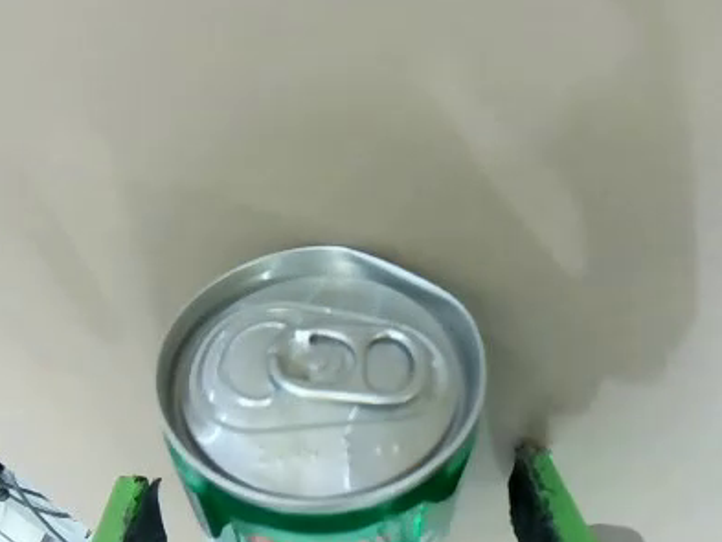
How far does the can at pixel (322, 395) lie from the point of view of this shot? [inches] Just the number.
4.1
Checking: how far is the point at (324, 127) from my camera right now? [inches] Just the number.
4.1
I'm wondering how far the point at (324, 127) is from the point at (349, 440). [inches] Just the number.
1.9
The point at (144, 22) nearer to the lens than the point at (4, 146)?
Yep
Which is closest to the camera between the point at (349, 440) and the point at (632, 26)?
point at (632, 26)
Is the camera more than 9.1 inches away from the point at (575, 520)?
Nope
